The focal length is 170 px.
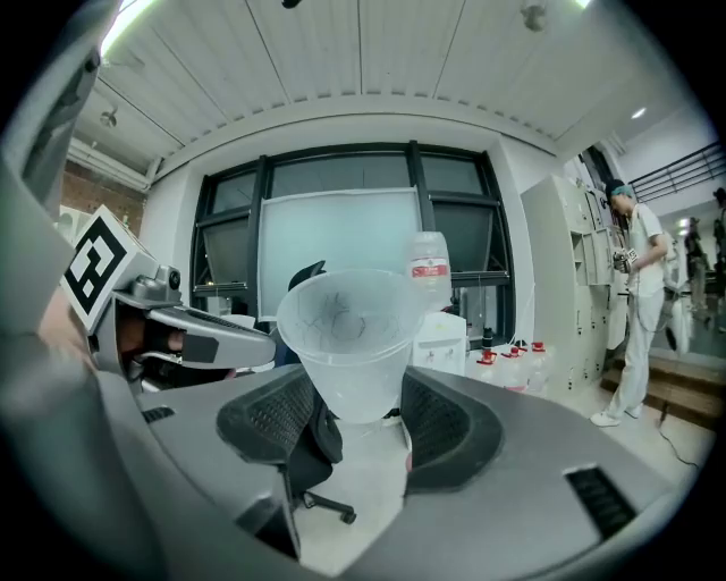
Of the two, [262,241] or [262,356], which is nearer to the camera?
[262,356]

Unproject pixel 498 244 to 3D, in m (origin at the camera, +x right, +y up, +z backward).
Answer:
(1.480, 0.456, -1.547)

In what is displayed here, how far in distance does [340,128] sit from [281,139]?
24.50 inches

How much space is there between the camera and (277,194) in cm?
168.0

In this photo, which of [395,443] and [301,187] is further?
[301,187]

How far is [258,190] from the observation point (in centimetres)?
149.8

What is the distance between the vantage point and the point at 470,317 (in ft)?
5.661

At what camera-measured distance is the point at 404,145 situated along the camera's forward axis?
1559 mm

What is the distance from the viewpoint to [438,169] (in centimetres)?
166.7

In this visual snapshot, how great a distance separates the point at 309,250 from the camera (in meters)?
1.576

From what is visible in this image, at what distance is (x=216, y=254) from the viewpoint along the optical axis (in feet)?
5.421

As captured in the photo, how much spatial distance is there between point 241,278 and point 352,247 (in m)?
1.263

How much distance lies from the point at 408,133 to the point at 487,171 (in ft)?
3.400

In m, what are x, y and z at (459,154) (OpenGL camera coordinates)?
(1.171, 1.578, -1.588)

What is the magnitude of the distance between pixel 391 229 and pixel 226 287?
1781 mm

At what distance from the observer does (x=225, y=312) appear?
1.637 metres

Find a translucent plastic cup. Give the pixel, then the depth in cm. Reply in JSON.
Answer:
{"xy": [349, 339], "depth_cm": 10.3}

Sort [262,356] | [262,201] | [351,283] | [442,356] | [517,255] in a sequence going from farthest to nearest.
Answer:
[262,201] > [517,255] > [442,356] > [262,356] > [351,283]
